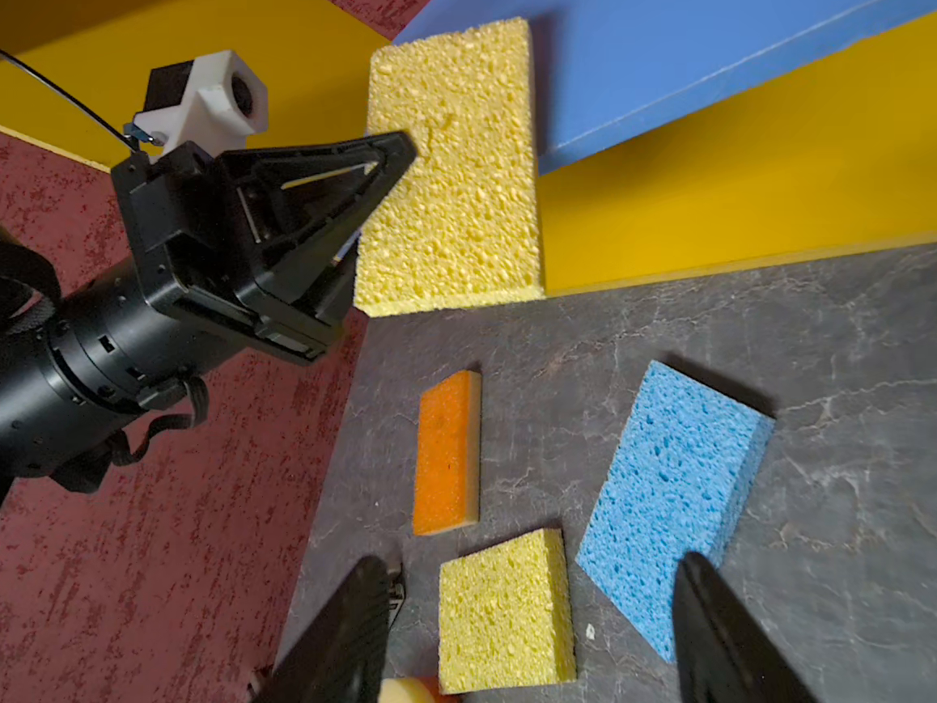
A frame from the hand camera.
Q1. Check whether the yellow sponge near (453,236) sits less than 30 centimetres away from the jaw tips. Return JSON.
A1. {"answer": true}

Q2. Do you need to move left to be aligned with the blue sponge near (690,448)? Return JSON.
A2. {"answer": false}

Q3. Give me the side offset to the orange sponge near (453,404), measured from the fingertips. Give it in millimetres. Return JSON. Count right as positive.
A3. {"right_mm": -59}

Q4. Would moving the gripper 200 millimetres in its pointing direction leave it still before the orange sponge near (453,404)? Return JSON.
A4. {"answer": true}

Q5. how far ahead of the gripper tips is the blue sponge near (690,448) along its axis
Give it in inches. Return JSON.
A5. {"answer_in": 6.2}

